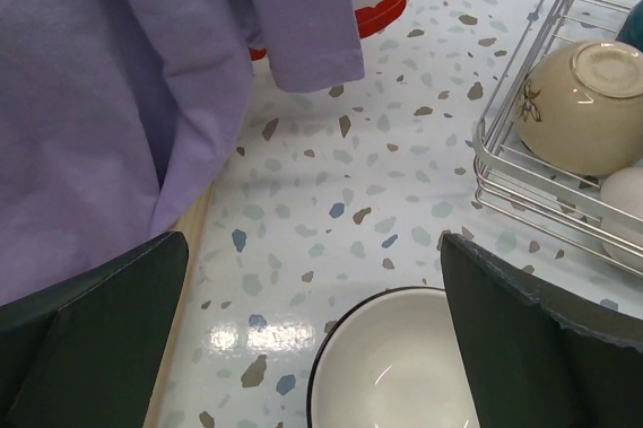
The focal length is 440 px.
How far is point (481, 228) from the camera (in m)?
0.372
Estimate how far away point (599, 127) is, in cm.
32.4
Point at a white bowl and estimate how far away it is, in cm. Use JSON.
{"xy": [389, 381], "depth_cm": 26.3}
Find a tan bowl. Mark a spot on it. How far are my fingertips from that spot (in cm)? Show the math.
Where the fingertips would meet: at (312, 245), depth ≈ 14.8 cm
Tan bowl: at (590, 102), depth ≈ 32.3 cm
Ahead = object depth - fingertip depth = 32.3 - 14.8 = 17.5 cm
Right of the fingertips ≈ 19.5 cm
Down from the fingertips ≈ -7.7 cm
Straight-line distance = √(ahead² + right² + down²) = √(17.5² + 19.5² + (-7.7)²) = 27.3 cm
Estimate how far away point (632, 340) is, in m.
0.063
